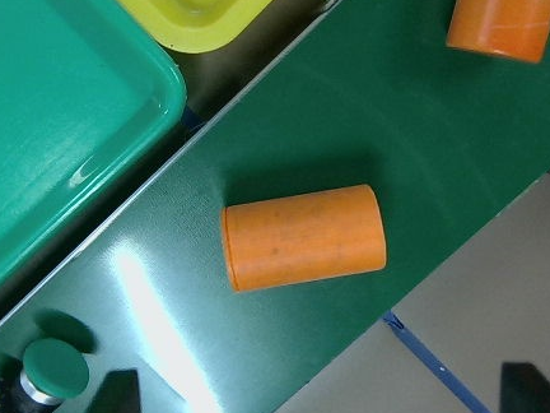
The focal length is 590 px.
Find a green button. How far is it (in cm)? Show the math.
Location: (56, 369)
Edges: (27, 349), (84, 387)
Size in the image = √((84 − 27)² + (387 − 349)²) = 69 px
Physical size ≈ 3.9 cm
Depth = focal length × physical size / size in the image = 590 × 3.9 / 69 = 33.3 cm
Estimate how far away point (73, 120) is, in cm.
37.2
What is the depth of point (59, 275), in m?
0.329
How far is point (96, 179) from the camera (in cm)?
35.7
